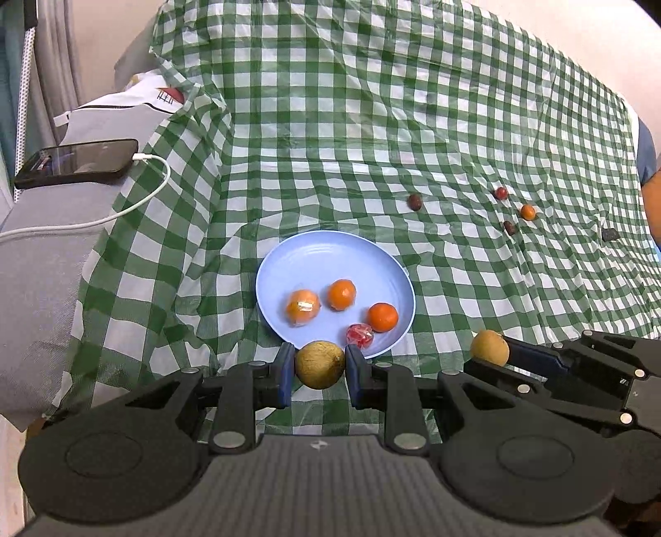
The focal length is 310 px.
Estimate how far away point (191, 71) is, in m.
0.51
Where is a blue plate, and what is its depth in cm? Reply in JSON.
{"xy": [310, 260], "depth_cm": 42.0}
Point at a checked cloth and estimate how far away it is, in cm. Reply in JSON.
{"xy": [317, 112], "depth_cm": 60.1}
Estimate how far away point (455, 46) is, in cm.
54.6
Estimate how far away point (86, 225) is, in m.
0.21
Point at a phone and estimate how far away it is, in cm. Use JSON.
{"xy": [104, 161], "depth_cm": 25.9}
